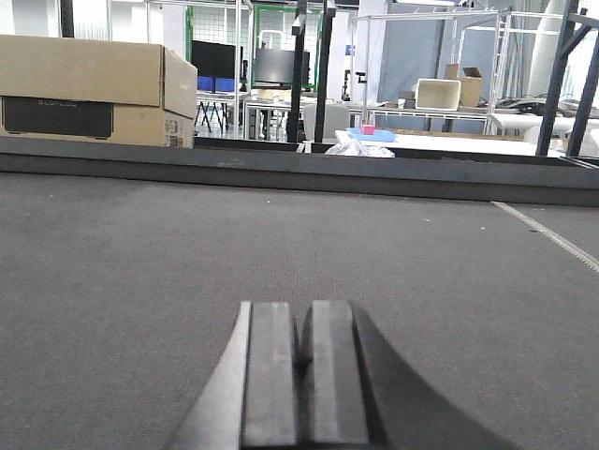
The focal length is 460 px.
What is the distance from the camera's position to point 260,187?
1.01 meters

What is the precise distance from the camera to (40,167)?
3.340 feet

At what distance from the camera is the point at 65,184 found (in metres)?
0.94

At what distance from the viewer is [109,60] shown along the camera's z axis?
3.209 feet

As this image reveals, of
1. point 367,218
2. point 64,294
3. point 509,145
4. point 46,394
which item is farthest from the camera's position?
point 509,145

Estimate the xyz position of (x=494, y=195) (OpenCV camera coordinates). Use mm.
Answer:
(422, -32, 999)

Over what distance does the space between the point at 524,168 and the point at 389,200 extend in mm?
309

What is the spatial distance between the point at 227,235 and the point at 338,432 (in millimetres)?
639

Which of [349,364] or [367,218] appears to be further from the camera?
[367,218]

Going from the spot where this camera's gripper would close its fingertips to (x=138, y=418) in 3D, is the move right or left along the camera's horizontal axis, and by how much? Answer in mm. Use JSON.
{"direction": "left", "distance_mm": 113}

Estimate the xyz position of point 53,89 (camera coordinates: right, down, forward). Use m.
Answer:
(-0.528, -0.260, 0.997)

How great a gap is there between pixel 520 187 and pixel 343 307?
1.01 m

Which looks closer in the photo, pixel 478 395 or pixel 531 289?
pixel 478 395

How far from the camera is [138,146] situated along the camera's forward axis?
3.262 feet

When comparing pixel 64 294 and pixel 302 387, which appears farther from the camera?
pixel 64 294

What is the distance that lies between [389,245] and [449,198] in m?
0.36

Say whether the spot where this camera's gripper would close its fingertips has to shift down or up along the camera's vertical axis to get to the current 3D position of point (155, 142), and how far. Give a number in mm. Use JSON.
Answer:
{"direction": "up", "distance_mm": 182}

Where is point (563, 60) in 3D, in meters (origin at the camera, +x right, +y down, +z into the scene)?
(1.063, -0.603, 1.861)

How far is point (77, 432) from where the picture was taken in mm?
309

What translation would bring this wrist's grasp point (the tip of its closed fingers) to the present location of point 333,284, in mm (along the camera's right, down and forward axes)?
(41, 60, 434)

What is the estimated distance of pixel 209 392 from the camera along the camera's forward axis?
0.08 meters

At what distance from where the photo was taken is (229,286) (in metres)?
0.54

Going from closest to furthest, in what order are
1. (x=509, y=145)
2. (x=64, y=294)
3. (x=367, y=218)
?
(x=64, y=294)
(x=367, y=218)
(x=509, y=145)

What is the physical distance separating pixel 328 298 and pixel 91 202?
520 millimetres

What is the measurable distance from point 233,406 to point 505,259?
66.5 centimetres

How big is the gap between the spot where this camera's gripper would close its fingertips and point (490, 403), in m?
0.30

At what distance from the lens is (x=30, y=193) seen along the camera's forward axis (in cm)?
86.5
